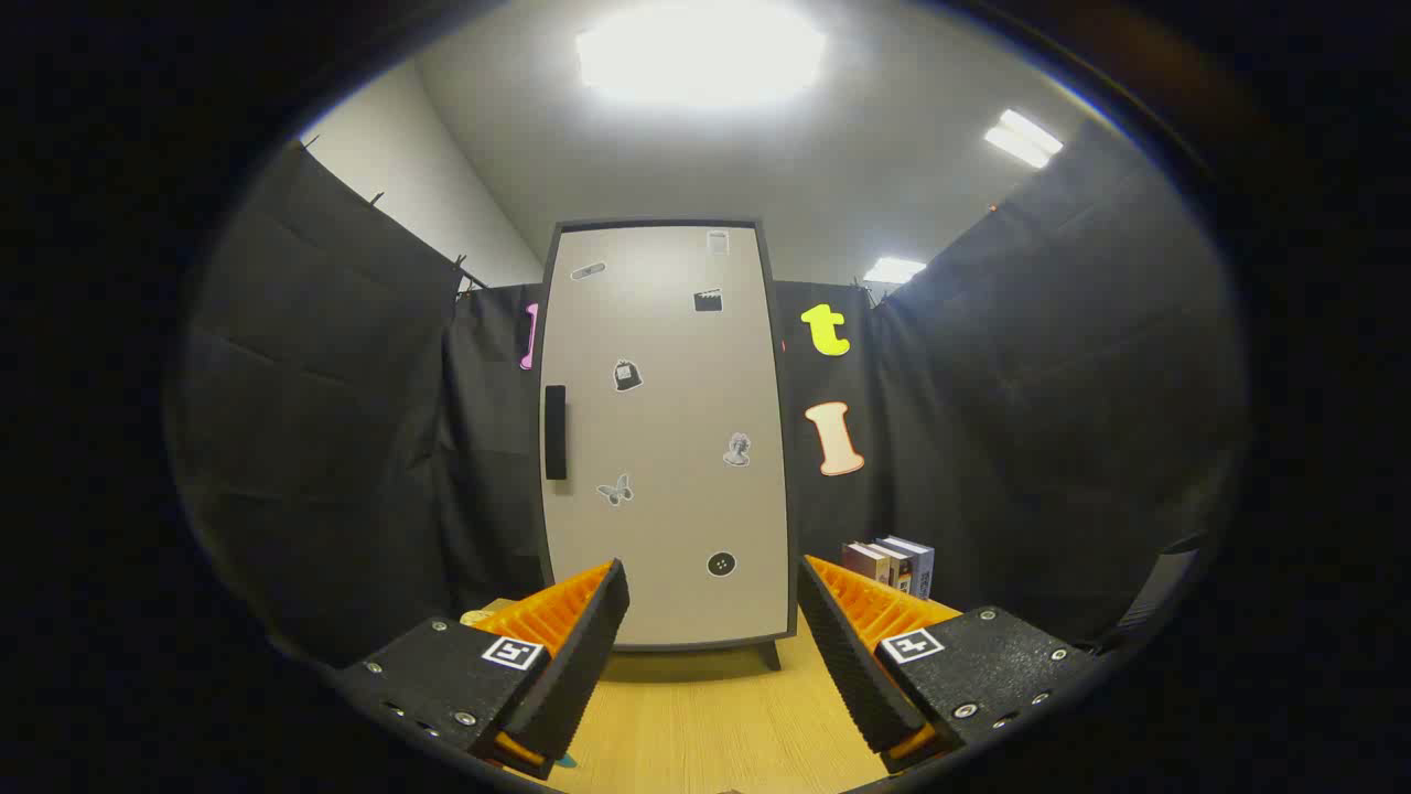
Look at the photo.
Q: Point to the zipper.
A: Not in the image
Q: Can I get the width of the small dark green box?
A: Not found
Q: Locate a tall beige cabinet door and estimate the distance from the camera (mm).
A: (667, 430), 497 mm
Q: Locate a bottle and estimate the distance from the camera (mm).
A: Not in this picture
